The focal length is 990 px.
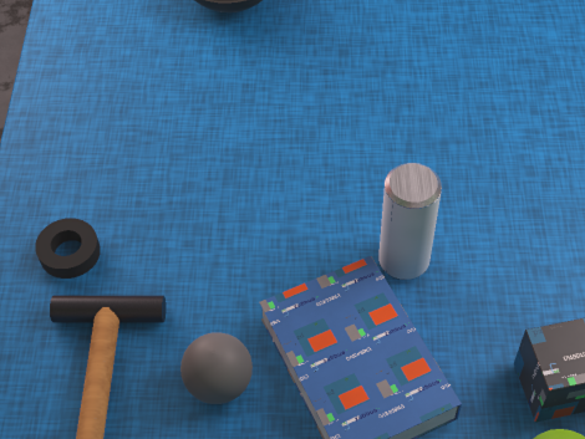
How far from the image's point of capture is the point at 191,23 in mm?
1235

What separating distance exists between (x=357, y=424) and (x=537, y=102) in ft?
1.544

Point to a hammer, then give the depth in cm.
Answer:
(96, 388), 92.5 cm

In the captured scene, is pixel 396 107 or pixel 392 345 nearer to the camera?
pixel 392 345

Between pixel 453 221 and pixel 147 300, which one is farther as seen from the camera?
pixel 453 221

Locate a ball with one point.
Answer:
(215, 368)

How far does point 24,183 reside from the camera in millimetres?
1098

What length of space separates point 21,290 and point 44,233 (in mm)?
64

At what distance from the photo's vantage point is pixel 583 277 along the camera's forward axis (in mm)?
1008

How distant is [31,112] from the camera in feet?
3.796

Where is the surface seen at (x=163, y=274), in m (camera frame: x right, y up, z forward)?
(-0.133, -0.057, 1.025)

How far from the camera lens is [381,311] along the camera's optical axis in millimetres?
953

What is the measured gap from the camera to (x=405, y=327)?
942mm

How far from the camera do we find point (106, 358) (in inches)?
37.21

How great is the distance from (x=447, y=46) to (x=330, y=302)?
0.407m

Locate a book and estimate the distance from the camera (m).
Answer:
[359,363], 0.921 m

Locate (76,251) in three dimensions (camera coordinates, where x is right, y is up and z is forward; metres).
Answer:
(-0.221, -0.033, 1.021)

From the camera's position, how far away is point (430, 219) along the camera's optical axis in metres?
0.929

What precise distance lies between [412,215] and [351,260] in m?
0.132

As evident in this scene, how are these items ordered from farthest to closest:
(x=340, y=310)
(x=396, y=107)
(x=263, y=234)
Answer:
(x=396, y=107)
(x=263, y=234)
(x=340, y=310)
